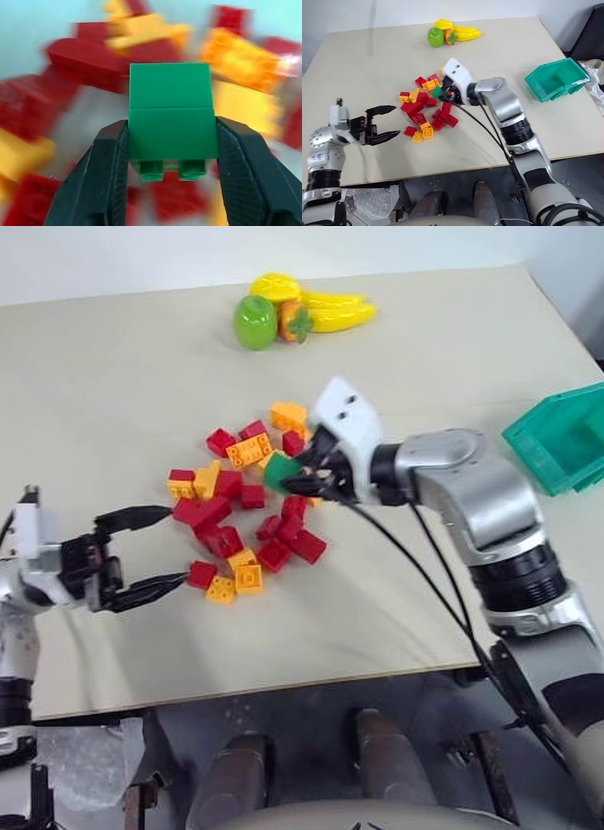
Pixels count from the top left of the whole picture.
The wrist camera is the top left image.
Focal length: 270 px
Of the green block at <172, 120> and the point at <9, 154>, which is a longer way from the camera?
point at <9, 154>

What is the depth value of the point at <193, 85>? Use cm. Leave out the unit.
10.1

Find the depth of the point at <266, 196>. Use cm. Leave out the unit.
6.0

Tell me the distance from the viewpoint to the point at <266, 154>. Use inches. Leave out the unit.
2.7

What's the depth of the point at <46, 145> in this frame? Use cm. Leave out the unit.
15.8

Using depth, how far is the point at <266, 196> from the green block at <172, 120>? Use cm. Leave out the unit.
4.3

